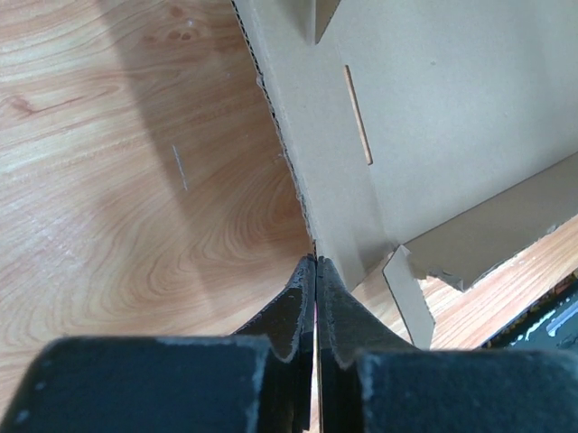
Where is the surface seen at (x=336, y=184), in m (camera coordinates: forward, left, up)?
(0.222, -0.027, 0.018)

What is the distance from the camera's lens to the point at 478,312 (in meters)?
0.295

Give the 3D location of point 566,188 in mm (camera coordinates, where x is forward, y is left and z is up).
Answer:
(267, -202, 20)

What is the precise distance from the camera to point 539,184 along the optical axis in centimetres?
28.2

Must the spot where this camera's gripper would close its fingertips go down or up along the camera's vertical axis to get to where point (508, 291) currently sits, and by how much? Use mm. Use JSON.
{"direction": "down", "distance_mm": 44}

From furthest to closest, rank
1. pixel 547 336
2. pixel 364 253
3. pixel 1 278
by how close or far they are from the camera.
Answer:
pixel 547 336 > pixel 364 253 > pixel 1 278

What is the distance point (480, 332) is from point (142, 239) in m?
0.261

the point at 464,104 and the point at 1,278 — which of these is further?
the point at 464,104

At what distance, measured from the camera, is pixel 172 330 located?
0.671 feet

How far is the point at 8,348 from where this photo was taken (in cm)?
17.8

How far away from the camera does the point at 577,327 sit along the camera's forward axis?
14.11 inches

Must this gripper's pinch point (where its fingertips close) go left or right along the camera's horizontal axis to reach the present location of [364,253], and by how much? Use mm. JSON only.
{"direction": "right", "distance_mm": 36}

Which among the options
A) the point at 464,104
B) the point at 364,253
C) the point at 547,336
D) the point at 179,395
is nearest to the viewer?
the point at 179,395

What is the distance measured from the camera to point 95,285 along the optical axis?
188 millimetres

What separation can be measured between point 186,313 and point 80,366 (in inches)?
7.10

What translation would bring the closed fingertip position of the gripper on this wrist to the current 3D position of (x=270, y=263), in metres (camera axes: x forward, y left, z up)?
(0.073, 0.021, -0.008)

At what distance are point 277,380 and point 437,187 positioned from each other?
0.245m

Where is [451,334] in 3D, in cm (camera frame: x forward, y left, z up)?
(28.6, -12.3, -9.0)

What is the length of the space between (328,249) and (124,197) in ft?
0.345

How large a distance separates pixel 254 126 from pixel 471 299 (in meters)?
0.211

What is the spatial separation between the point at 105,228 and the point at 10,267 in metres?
0.039

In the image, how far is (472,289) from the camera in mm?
290

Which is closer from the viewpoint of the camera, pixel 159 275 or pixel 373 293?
pixel 159 275

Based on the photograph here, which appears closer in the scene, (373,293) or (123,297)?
(123,297)

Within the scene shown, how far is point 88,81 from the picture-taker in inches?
7.02

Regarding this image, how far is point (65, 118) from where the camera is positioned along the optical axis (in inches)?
6.95

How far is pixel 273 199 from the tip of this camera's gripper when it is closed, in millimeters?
77
